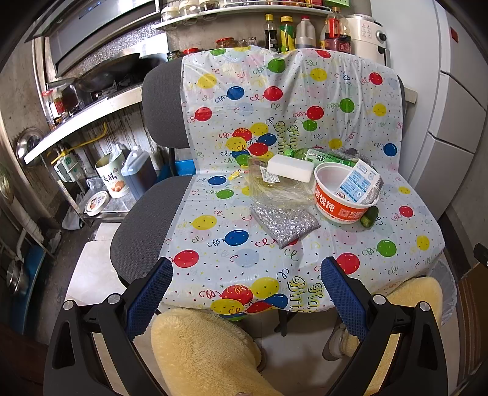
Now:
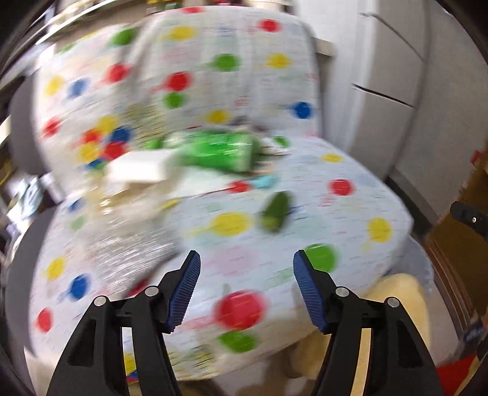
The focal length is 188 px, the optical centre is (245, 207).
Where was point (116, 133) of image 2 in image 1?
[262, 137]
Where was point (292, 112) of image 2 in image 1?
[383, 149]
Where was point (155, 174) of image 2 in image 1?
[304, 177]
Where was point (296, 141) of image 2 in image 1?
[383, 172]
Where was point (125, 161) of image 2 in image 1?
[277, 161]
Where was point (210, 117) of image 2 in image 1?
[330, 142]
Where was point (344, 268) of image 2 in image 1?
[398, 257]
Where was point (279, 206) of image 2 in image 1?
[372, 214]
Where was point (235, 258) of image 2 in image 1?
[347, 236]
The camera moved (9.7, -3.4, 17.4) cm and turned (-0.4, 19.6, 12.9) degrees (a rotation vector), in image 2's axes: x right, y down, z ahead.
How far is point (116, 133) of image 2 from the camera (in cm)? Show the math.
Same point in image 1: (262, 137)
Lens distortion: too large to triangulate
Depth ~ 27.8 cm
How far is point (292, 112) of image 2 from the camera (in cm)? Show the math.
Same point in image 1: (383, 149)
Lens distortion: too large to triangulate
Depth ~ 39.7 cm
